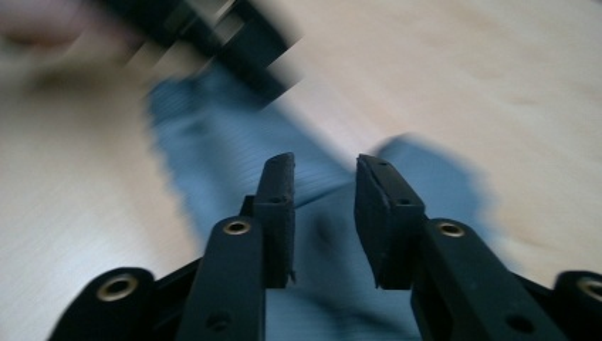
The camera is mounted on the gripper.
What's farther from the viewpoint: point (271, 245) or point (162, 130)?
point (162, 130)
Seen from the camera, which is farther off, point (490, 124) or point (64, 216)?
point (490, 124)
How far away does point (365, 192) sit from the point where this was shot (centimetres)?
roughly 9.3 cm
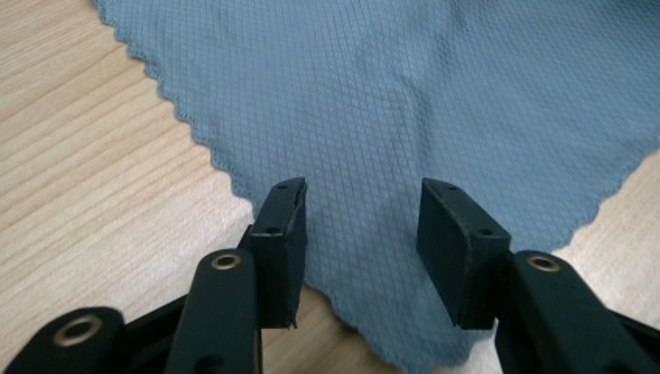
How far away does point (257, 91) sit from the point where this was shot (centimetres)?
roughly 13.4 cm
